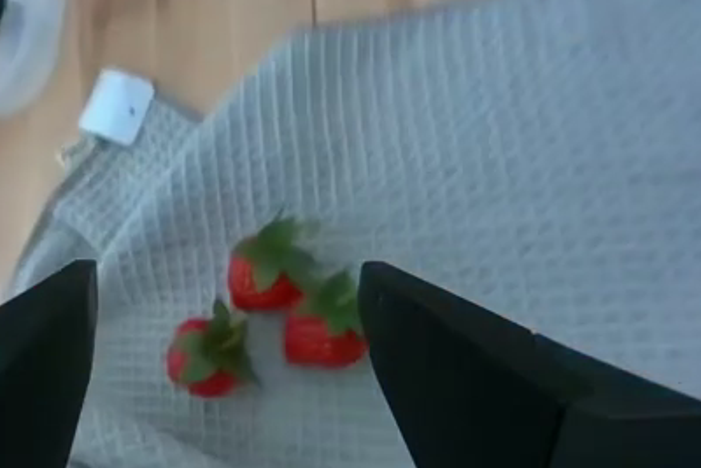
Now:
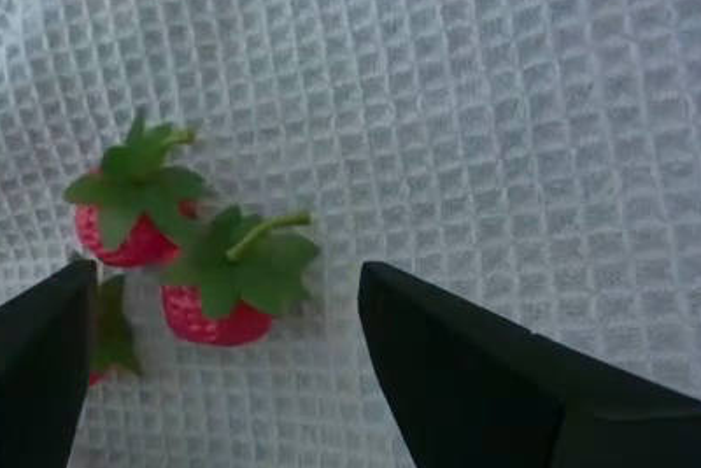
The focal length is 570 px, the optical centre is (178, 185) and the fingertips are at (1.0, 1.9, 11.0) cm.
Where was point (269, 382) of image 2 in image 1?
[354, 403]
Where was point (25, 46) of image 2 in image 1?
[199, 155]
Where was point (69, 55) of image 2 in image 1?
[229, 164]
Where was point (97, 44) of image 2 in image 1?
[250, 160]
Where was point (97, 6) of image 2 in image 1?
[252, 136]
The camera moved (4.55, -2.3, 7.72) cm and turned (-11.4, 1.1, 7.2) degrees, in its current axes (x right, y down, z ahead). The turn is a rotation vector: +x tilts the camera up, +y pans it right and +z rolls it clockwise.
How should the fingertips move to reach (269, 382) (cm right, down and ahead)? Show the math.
In image 1: (354, 403)
Lens distortion: small
Without the rotation = (354, 403) rotated by (11.4, -1.1, -7.2) degrees = (351, 259)
Shift in y = 259 - 382 = -123 px
Pixels from centre = 259 - 185 = 74 px
Depth = (focal length * move down - pixels from centre * move ahead) / shift = (570 * (-2.3) - 74 * 7.72) / (-123) = (-1311 - 571.28) / (-123) = -1882.28 / (-123) = 15.3 cm
Right of the camera = (x - centre x) * depth / focal length = (269 - 178) * 15.3 / 570 = 2.4 cm
Down from the camera = (y - centre y) * depth / focal length = (382 - 185) * 15.3 / 570 = 5.3 cm
Offset = (right, down, depth) - fingertips = (2.4, 5.3, 15.3) - (1.0, 1.9, 11.0) = (1.4, 3.4, 4.3) cm
Between the fingers? no
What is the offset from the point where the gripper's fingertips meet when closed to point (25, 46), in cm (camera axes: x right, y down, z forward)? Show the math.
In image 1: (199, 155)
Lens distortion: small
Without the rotation = (199, 155) rotated by (11.4, -1.1, -7.2) degrees = (177, 37)
Shift in x = 177 - 25 = 152 px
Pixels from centre = 177 - 178 = -1 px
Depth = (focal length * move right - pixels from centre * move ahead) / shift = (570 * 4.55 - (-1) * 7.72) / 152 = (2593.5 - (-7.72)) / 152 = 2601.22 / 152 = 17.1 cm
Right of the camera = (x - centre x) * depth / focal length = (25 - 178) * 17.1 / 570 = -4.6 cm
Down from the camera = (y - centre y) * depth / focal length = (46 - 185) * 17.1 / 570 = -4.2 cm
Offset = (right, down, depth) - fingertips = (-4.6, -4.2, 17.1) - (1.0, 1.9, 11.0) = (-5.6, -6.1, 6.1) cm
Between the fingers? no
